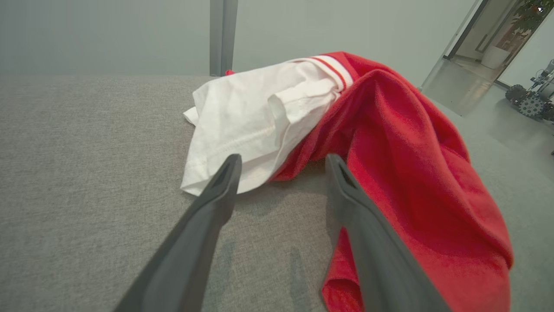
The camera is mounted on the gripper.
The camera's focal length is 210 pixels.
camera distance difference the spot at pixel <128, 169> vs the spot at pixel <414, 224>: 4 centimeters
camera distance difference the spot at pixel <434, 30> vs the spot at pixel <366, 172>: 68 centimeters
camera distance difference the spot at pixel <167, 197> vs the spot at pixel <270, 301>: 3 centimeters
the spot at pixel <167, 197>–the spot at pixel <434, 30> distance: 113 centimeters
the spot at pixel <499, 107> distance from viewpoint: 215 centimeters
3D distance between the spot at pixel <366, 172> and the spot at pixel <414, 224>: 4 centimeters
